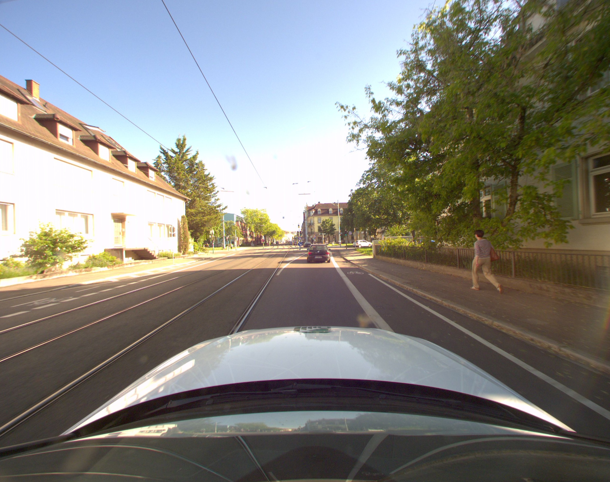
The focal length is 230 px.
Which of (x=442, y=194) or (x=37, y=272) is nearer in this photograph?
(x=442, y=194)

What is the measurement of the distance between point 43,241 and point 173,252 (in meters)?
12.6

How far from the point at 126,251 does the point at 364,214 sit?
74.0ft

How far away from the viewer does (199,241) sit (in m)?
35.8

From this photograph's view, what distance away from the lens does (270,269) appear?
12508mm

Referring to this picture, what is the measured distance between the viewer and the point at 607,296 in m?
4.48

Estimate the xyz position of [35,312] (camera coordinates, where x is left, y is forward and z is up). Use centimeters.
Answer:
(680, 567, -180)

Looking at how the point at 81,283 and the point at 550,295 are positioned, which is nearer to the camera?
the point at 550,295

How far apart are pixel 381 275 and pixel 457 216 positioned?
3608mm

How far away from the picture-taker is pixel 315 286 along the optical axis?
772cm

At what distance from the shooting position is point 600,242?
622cm

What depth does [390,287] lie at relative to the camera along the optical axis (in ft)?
25.0

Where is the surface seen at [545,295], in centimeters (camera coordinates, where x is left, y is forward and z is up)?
(-567, 548, -133)

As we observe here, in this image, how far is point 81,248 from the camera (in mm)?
13590

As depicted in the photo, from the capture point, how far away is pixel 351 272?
37.1ft

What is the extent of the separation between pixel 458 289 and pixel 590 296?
2.45 meters

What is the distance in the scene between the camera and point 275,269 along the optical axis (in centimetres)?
1284

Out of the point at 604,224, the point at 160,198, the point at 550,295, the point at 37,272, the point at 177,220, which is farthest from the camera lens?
the point at 177,220

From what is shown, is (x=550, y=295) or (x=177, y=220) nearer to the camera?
(x=550, y=295)

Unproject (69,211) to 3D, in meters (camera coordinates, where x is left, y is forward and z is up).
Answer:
(15.35, 14.63, 1.77)

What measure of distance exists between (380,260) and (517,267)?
9364 millimetres

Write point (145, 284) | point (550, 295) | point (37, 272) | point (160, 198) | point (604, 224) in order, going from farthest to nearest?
point (160, 198)
point (37, 272)
point (145, 284)
point (604, 224)
point (550, 295)

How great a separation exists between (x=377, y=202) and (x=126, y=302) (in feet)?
84.7
